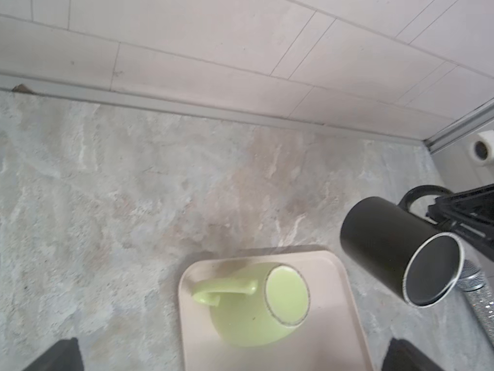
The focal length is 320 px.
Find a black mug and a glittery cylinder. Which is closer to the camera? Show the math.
Black mug: at (411, 256), depth ≈ 31.5 cm
Glittery cylinder: at (473, 284), depth ≈ 59.2 cm
Depths: 31.5 < 59.2
Closer to the camera: black mug
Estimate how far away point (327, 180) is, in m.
0.58
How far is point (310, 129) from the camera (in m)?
0.62
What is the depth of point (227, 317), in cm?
35.7
